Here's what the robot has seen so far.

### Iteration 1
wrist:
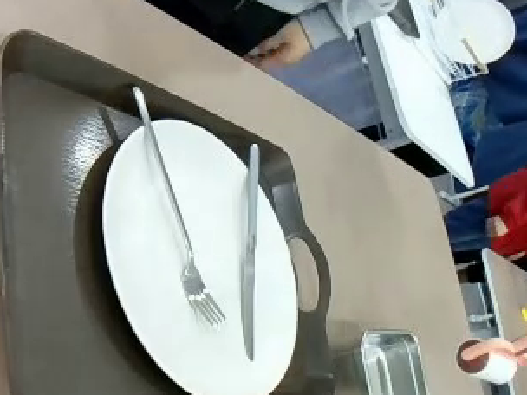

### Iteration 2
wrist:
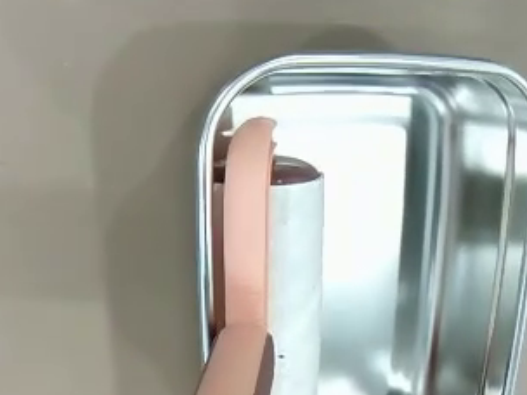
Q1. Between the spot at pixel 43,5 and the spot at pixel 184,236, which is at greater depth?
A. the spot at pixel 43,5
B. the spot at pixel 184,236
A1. B

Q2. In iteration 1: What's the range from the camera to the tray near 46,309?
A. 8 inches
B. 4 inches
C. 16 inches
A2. C

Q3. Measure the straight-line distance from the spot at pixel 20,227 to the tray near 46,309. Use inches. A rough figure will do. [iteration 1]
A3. 2 inches

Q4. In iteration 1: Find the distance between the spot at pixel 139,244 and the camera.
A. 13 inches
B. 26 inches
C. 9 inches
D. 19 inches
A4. D

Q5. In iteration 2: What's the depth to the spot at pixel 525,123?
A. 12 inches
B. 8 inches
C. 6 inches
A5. B

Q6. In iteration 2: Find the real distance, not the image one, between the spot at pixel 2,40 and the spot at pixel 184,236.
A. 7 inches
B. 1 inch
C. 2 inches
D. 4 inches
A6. D

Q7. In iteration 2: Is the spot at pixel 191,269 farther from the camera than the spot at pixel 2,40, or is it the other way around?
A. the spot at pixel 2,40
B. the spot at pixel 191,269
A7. B

